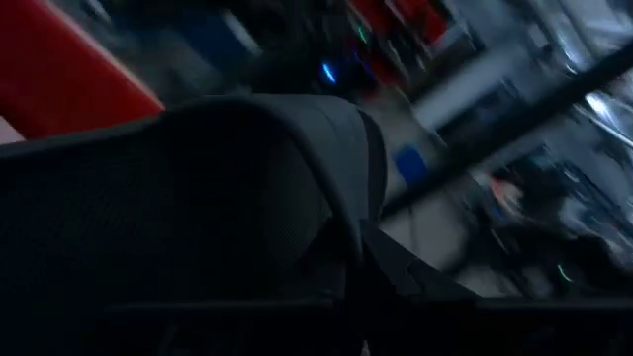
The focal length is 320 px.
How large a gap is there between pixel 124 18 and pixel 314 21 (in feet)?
3.589

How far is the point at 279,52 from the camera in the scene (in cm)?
165.8

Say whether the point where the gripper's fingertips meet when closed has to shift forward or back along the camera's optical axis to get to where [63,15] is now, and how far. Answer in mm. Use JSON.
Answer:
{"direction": "forward", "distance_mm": 283}

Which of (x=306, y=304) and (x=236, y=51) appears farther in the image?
(x=236, y=51)

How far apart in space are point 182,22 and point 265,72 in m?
0.531

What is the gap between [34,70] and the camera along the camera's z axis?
16.67 inches

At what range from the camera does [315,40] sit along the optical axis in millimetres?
1697

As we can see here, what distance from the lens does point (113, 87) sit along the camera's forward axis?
421 mm

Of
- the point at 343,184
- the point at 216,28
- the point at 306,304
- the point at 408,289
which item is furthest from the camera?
the point at 216,28

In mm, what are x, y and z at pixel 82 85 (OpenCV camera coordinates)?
(-317, -129, 425)

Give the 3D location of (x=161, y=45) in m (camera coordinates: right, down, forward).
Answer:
(-1.084, -0.934, 2.193)

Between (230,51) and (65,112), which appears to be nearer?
(65,112)

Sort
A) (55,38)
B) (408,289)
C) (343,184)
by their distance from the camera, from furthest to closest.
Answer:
(55,38) → (343,184) → (408,289)

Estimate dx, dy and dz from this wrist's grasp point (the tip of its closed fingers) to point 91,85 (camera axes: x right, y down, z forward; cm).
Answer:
(-31.4, -14.7, 31.4)

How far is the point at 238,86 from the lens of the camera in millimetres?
1780

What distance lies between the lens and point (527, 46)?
15.744ft

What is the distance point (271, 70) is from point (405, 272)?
1.753m

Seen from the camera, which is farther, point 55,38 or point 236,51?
point 236,51

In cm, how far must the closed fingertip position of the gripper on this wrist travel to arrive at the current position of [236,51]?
178.1

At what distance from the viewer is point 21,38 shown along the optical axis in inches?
15.80

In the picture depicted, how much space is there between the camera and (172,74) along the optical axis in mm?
2129

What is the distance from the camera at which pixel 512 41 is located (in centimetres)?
479.2

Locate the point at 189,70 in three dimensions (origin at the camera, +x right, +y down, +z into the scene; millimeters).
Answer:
(-876, -749, 2158)

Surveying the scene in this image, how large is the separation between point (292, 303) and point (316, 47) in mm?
1804

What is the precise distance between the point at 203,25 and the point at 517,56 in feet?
16.365

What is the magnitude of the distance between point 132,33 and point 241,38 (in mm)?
752
